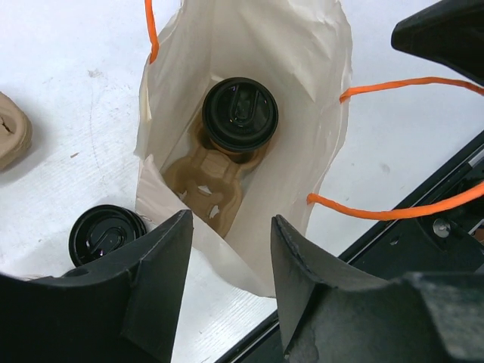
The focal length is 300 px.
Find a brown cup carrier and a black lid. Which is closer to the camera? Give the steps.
Brown cup carrier: pixel (16, 126), depth ≈ 37.2 cm
Black lid: pixel (240, 115), depth ≈ 33.4 cm
Compare the depths: 33.4 < 37.2
Closer: black lid
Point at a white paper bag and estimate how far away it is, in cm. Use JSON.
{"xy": [286, 44], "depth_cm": 26.2}
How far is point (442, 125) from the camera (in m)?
0.509
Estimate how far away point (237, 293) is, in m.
0.413
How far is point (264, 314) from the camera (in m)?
0.412
